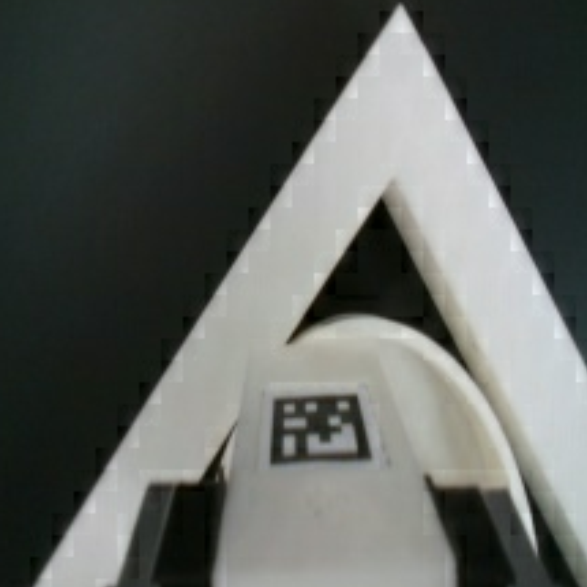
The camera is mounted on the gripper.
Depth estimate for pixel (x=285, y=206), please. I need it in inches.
Its depth is about 5.0in.
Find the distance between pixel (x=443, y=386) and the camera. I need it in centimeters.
Its depth is about 14.4cm.
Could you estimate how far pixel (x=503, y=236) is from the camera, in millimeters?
The camera is 124mm from pixel (x=503, y=236).
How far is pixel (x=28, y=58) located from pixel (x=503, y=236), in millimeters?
It's about 169mm.
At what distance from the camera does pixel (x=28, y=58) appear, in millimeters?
Approximately 162mm.
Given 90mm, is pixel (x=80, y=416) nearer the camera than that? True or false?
false
